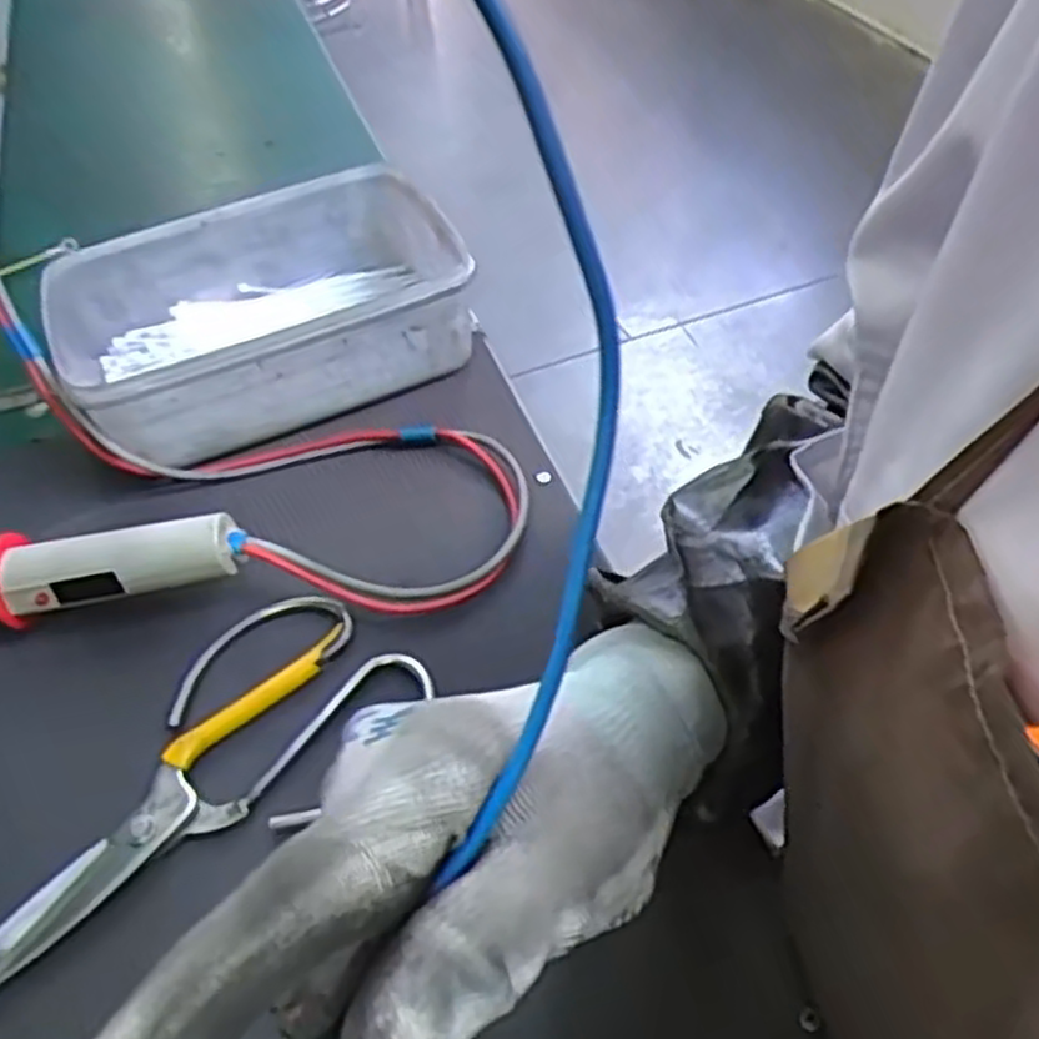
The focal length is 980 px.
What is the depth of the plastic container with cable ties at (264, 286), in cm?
56.9
